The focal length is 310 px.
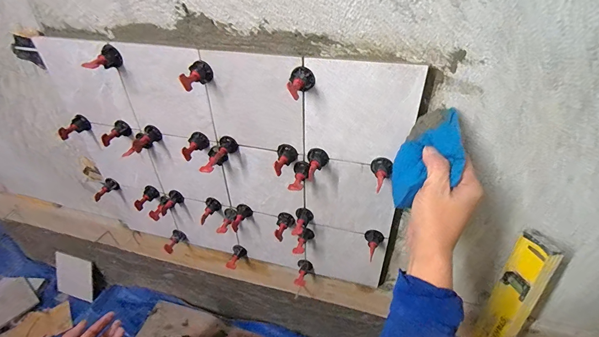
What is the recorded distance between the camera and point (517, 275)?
482mm

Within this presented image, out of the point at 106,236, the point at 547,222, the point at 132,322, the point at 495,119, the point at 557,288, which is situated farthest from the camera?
the point at 132,322

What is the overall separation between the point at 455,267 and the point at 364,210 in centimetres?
21.2

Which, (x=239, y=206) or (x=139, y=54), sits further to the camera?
(x=239, y=206)

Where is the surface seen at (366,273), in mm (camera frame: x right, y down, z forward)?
(130, 204, 602)

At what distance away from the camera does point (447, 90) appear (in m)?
0.384

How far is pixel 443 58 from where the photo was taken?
363 mm

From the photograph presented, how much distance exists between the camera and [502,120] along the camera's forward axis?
0.386 m

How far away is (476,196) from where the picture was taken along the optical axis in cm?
34.5

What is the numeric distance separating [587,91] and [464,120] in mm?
122

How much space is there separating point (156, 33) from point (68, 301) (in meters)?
1.022

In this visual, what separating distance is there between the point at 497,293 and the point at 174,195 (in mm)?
615

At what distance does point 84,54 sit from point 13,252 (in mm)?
1183

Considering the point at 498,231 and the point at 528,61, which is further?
the point at 498,231

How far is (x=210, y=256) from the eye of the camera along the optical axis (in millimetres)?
749

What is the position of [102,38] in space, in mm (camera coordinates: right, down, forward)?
(-307, -202, 482)

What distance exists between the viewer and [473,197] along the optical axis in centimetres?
34.4

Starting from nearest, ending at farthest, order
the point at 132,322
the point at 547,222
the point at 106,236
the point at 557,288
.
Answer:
the point at 547,222
the point at 557,288
the point at 106,236
the point at 132,322

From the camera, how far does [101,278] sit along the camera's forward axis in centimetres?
103.3

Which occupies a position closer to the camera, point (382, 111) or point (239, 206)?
point (382, 111)

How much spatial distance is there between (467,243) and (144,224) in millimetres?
692

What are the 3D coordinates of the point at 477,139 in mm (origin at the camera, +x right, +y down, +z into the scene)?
(233, -38, 406)

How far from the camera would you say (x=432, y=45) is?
1.176ft
